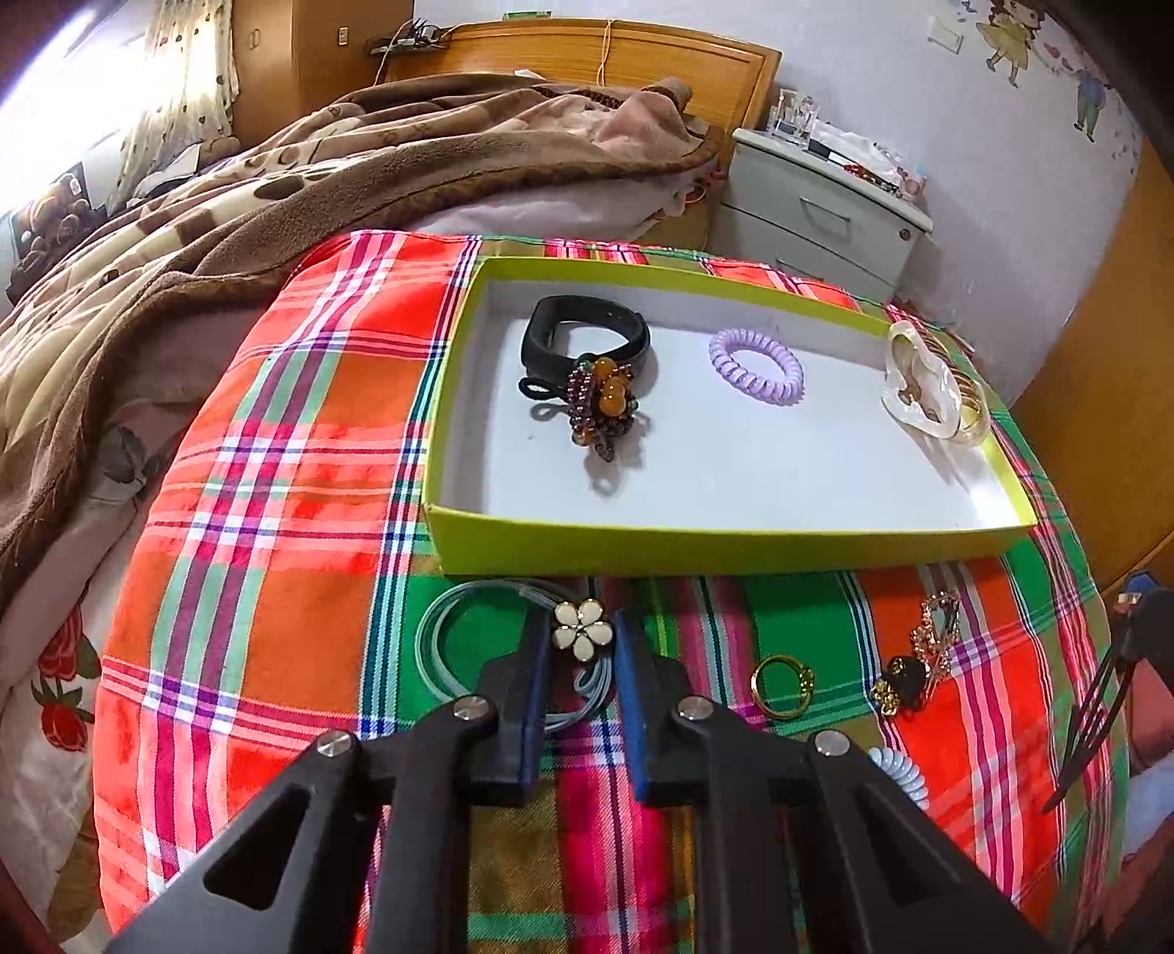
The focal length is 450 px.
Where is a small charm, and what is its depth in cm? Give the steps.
Pixel: (580, 630)
Edges: (579, 605), (586, 662)
Apparent size = √((586 - 579)² + (662 - 605)²) = 57 px
Physical size ≈ 1.6 cm
Depth = focal length · physical size / apparent size = 450 · 1.6 / 57 = 12.6 cm
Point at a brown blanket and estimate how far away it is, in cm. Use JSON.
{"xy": [397, 153], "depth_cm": 32.7}
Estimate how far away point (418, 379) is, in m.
0.18
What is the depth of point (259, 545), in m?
0.12
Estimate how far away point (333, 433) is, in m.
0.15
